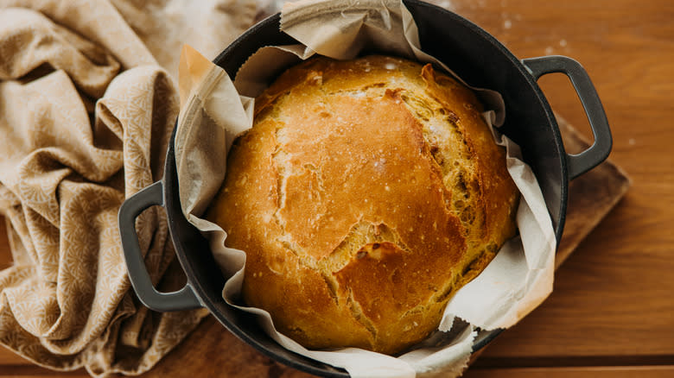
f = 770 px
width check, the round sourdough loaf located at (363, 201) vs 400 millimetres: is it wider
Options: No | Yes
No
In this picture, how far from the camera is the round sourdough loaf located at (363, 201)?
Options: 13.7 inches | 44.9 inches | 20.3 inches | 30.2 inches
20.3 inches
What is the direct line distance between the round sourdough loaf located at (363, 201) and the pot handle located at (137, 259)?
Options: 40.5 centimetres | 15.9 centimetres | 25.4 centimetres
15.9 centimetres
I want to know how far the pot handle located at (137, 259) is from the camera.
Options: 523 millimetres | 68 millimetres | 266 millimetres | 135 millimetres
523 millimetres
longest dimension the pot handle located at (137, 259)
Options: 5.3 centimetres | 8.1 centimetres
8.1 centimetres
